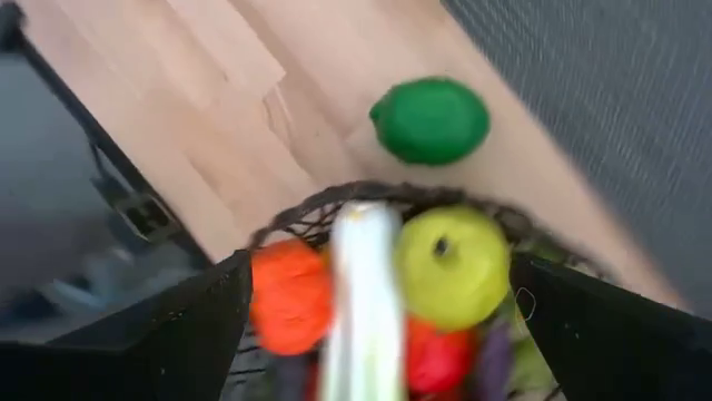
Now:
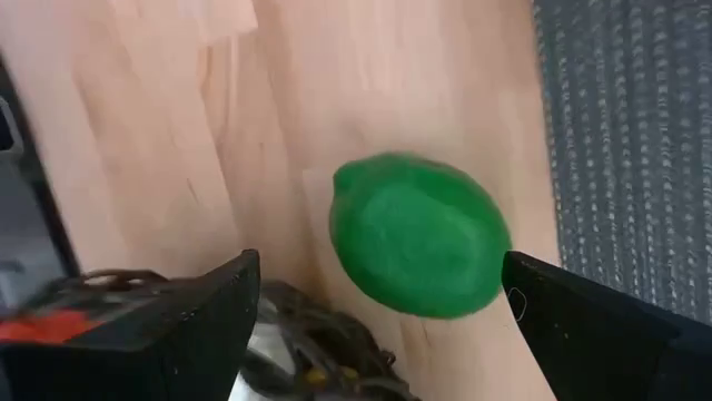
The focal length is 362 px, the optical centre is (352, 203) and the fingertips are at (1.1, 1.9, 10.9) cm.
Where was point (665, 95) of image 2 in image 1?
out of view
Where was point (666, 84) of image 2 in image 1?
out of view
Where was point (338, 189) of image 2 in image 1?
[374, 120]
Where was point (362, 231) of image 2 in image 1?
[398, 125]
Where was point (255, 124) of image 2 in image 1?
[309, 127]
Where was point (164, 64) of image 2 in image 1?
[240, 124]
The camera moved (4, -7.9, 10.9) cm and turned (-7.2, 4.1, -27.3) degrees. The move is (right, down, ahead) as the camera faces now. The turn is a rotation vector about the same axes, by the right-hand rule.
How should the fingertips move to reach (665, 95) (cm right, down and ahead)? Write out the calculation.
Same point in image 1: out of view, so can't triangulate
Depth by eye ~ 15.1 cm
Right of the camera ~ 13.3 cm
Down from the camera ~ -4.6 cm
Offset = (right, down, depth) - fingertips = (13.3, -4.6, 15.1) - (1.1, 1.9, 10.9) = (12.2, -6.5, 4.2) cm
Between the fingers? no
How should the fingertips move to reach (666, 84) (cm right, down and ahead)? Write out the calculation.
Same point in image 1: out of view, so can't triangulate
Depth by eye ~ 15.0 cm
Right of the camera ~ 13.2 cm
Down from the camera ~ -5.0 cm
Offset = (right, down, depth) - fingertips = (13.2, -5.0, 15.0) - (1.1, 1.9, 10.9) = (12.1, -6.9, 4.1) cm
Between the fingers? no
